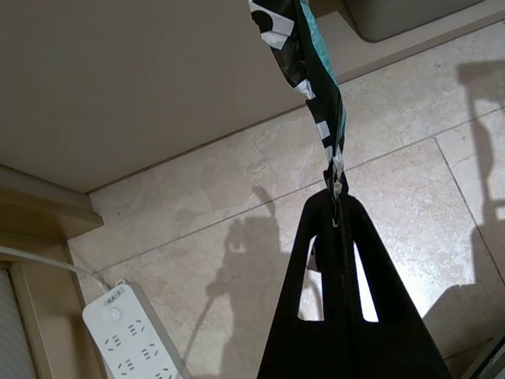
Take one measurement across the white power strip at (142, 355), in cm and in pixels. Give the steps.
Real size ≈ 9.3 cm
Edges: (112, 373), (171, 340)
Apparent size = √((171 - 112)² + (373 - 340)²) = 68 px
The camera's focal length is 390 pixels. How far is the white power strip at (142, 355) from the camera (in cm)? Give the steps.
Distance = focal length × real size / apparent size = 390 × 9.3 / 68 = 53.3 cm
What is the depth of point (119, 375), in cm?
56.2
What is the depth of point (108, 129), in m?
0.47
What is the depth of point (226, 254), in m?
0.61
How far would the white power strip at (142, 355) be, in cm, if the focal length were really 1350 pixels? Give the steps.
Distance = focal length × real size / apparent size = 1350 × 9.3 / 68 = 184.6 cm
